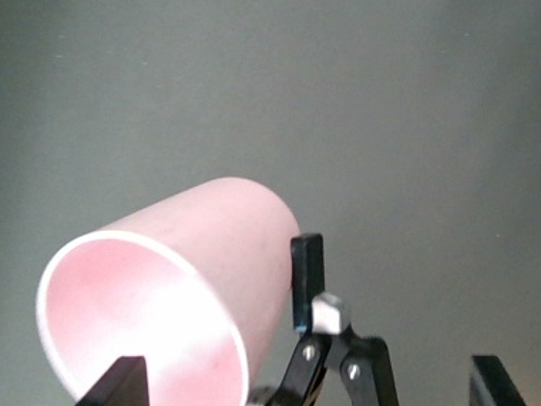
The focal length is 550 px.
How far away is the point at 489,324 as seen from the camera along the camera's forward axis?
670 millimetres

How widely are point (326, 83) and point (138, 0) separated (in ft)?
0.677

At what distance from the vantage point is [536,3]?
1.616 ft

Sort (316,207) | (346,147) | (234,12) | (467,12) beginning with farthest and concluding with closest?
(316,207), (346,147), (234,12), (467,12)

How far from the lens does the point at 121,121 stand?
2.076 ft

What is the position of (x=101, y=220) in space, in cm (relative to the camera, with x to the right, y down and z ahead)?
(-20.4, 2.0, 70.2)

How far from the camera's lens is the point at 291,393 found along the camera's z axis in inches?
10.42

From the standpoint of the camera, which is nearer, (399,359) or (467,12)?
(467,12)

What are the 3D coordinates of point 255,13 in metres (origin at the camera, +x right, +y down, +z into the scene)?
(-0.014, -0.189, 0.548)

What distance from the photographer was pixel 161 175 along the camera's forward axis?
0.656 m

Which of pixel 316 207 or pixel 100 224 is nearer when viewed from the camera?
pixel 316 207

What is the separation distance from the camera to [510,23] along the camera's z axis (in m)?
0.506

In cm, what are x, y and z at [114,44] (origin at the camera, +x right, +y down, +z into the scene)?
(-16.2, -16.6, 59.1)

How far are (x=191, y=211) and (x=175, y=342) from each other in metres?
0.065

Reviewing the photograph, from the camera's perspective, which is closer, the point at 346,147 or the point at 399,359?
the point at 346,147

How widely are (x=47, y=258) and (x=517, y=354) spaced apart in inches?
24.31

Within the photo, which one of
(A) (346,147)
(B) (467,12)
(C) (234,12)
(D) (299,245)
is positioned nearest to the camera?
(D) (299,245)

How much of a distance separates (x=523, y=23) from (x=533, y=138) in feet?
0.400

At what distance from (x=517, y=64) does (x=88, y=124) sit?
0.468 metres

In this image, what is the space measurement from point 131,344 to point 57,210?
50.7cm

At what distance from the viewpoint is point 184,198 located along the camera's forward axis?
0.233 m

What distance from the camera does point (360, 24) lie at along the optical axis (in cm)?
53.4

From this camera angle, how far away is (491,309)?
659mm
